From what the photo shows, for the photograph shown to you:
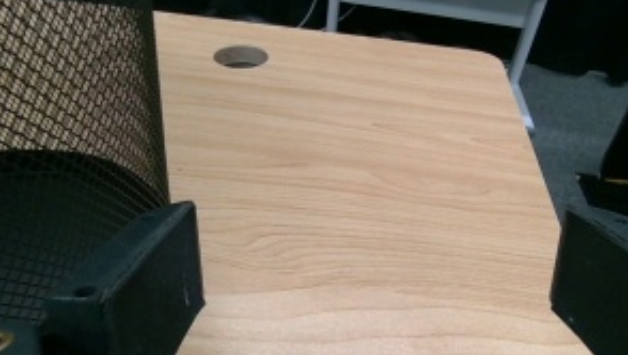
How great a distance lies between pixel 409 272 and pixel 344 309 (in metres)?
0.042

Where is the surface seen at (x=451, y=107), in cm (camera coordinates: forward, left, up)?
(38.1, -11.4, 5.7)

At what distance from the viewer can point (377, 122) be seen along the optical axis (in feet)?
1.164

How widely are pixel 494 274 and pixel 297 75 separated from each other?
0.806 feet

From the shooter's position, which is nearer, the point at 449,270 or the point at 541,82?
the point at 449,270

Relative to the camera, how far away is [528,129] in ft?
5.161

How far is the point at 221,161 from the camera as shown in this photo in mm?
309

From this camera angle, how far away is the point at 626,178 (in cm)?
119.7

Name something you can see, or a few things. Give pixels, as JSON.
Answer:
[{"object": "basket wall", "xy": [13, 152]}]

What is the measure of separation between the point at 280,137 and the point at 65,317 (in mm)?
274

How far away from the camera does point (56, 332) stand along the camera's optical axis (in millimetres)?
64

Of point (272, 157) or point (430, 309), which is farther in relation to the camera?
point (272, 157)

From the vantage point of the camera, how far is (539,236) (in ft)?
0.873

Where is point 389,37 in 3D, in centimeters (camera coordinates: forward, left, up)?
(213.6, -35.1, 64.0)

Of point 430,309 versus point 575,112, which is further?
point 575,112

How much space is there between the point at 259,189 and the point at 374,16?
199.1 cm

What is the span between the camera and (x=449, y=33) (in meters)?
2.045

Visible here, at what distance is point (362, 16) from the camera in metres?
2.127
